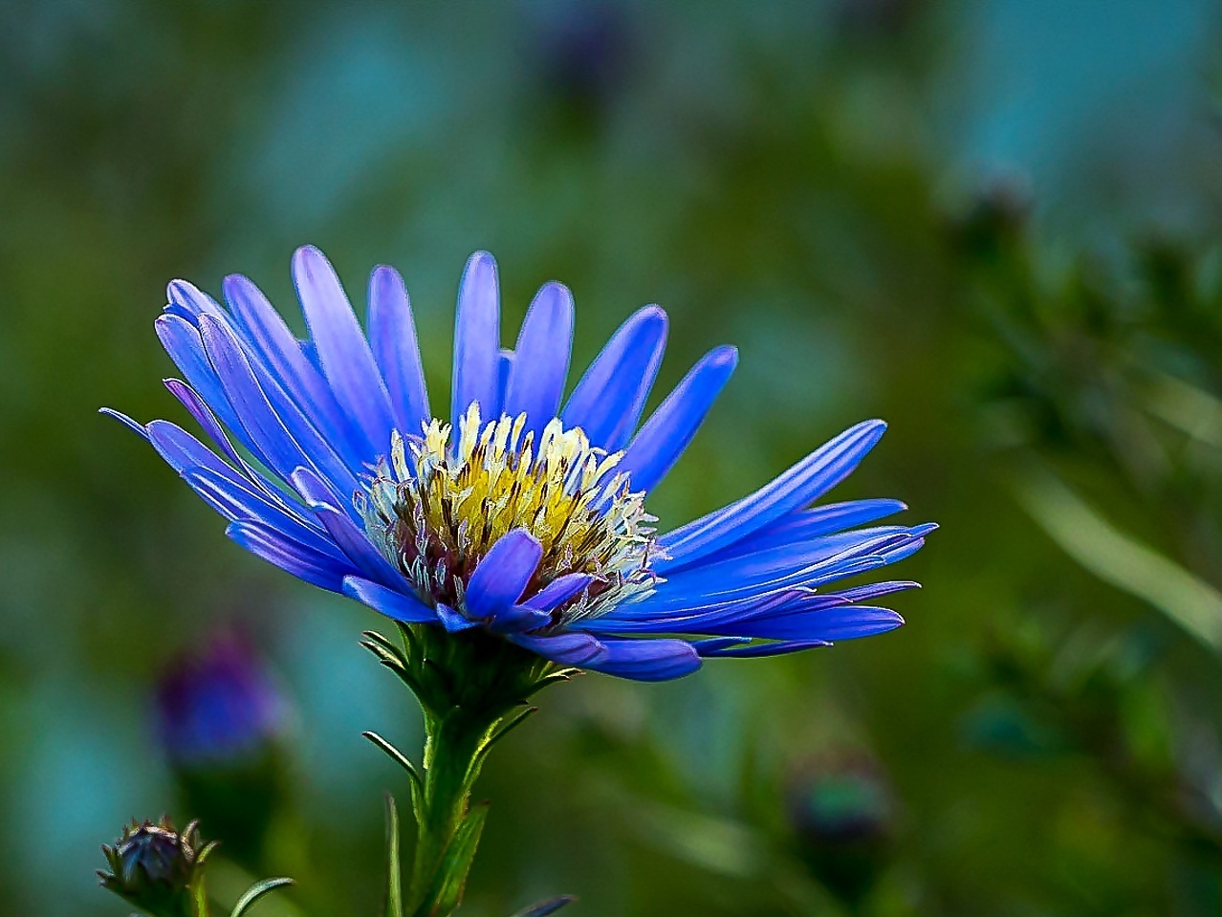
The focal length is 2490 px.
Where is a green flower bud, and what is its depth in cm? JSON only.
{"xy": [843, 823], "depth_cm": 12.7}
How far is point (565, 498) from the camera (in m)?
0.109
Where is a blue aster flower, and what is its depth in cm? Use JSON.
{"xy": [511, 476], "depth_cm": 11.0}
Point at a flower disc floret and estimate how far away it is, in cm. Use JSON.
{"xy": [502, 498], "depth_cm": 10.9}
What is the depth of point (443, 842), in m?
0.092
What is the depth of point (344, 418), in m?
0.105
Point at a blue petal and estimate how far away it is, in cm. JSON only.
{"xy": [774, 496], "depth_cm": 10.5}
